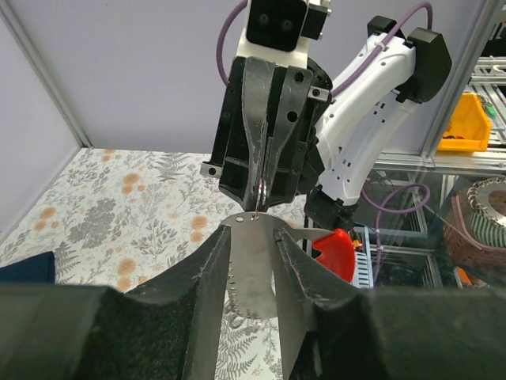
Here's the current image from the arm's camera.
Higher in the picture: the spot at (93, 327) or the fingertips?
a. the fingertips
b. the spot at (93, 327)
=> a. the fingertips
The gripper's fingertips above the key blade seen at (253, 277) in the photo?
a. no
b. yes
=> b. yes
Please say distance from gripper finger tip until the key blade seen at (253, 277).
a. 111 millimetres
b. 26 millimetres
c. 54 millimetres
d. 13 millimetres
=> b. 26 millimetres
